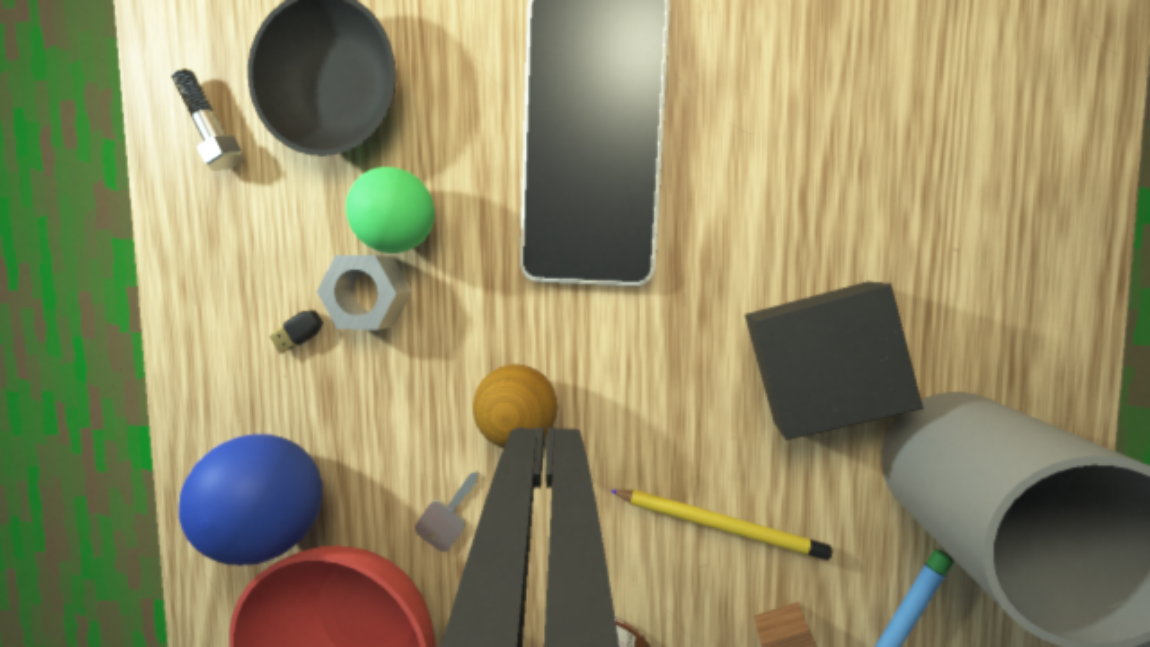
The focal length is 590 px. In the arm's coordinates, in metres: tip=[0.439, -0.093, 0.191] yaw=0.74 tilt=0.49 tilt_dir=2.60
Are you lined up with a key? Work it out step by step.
Key: at (444, 518)
Going straight down, the gripper lands at: (612, 339)
Error right in the image ≈ -0.093 m
Error up in the image ≈ -0.103 m
Image right, in the arm's axes = (cos(yaw), sin(yaw)) = (cos(0.74), sin(0.74)) = (0.738, 0.674)
Image up, in the arm's axes = (-sin(yaw), cos(yaw)) = (-0.674, 0.738)
Move = error right × image right + error up × image up = -0.093 × (0.738, 0.674) + (-0.103) × (-0.674, 0.738) = (0.001, -0.139) m
Target = tip + move = (0.439, -0.093) + (0.001, -0.139) = (0.440, -0.232) m
Length of the move = √(0.001² + (-0.139)²) = 0.139 m
Lined up (within 0.02 m)? 0.139 ≥ 0.02, so no
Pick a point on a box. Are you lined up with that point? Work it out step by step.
Box: at (834, 360)
Going straight down, the gripper lands at: (612, 339)
Error right in the image ≈ 0.103 m
Error up in the image ≈ -0.003 m
Image right, in the arm's axes = (cos(yaw), sin(yaw)) = (cos(0.74), sin(0.74)) = (0.738, 0.674)
Image up, in the arm's axes = (-sin(yaw), cos(yaw)) = (-0.674, 0.738)
Move = error right × image right + error up × image up = 0.103 × (0.738, 0.674) + (-0.003) × (-0.674, 0.738) = (0.078, 0.067) m
Target = tip + move = (0.439, -0.093) + (0.078, 0.067) = (0.517, -0.026) m
Length of the move = √(0.078² + 0.067²) = 0.103 m
Lined up (within 0.02 m)? 0.103 ≥ 0.02, so no
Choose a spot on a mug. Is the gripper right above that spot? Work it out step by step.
Mug: at (1048, 532)
Going straight down, the gripper lands at: (612, 339)
Error right in the image ≈ 0.192 m
Error up in the image ≈ -0.075 m
Image right, in the arm's axes = (cos(yaw), sin(yaw)) = (cos(0.74), sin(0.74)) = (0.738, 0.674)
Image up, in the arm's axes = (-sin(yaw), cos(yaw)) = (-0.674, 0.738)
Move = error right × image right + error up × image up = 0.192 × (0.738, 0.674) + (-0.075) × (-0.674, 0.738) = (0.192, 0.074) m
Target = tip + move = (0.439, -0.093) + (0.192, 0.074) = (0.631, -0.019) m
Length of the move = √(0.192² + 0.074²) = 0.206 m
Lined up (within 0.02 m)? 0.206 ≥ 0.02, so no
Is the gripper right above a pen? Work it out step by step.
Pen: at (726, 523)
Going straight down, the gripper lands at: (612, 339)
Error right in the image ≈ 0.060 m
Error up in the image ≈ -0.093 m
Image right, in the arm's axes = (cos(yaw), sin(yaw)) = (cos(0.74), sin(0.74)) = (0.738, 0.674)
Image up, in the arm's axes = (-sin(yaw), cos(yaw)) = (-0.674, 0.738)
Move = error right × image right + error up × image up = 0.060 × (0.738, 0.674) + (-0.093) × (-0.674, 0.738) = (0.107, -0.028) m
Target = tip + move = (0.439, -0.093) + (0.107, -0.028) = (0.546, -0.121) m
Length of the move = √(0.107² + (-0.028)²) = 0.111 m
Lined up (within 0.02 m)? 0.111 ≥ 0.02, so no
